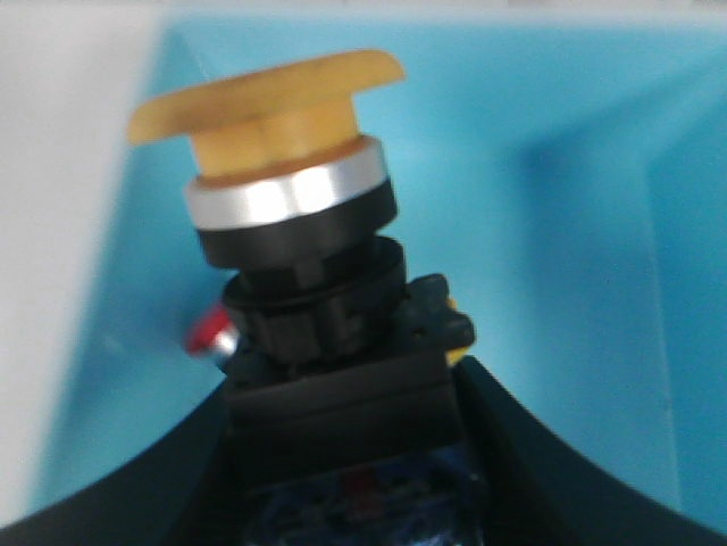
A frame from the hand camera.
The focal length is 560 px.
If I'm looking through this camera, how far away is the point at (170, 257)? ~22.8 cm
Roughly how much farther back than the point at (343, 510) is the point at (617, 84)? ~15.8 cm
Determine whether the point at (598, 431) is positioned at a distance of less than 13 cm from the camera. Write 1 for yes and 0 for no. 0
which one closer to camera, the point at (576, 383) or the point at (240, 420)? The point at (240, 420)
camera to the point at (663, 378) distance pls ~26.9 cm
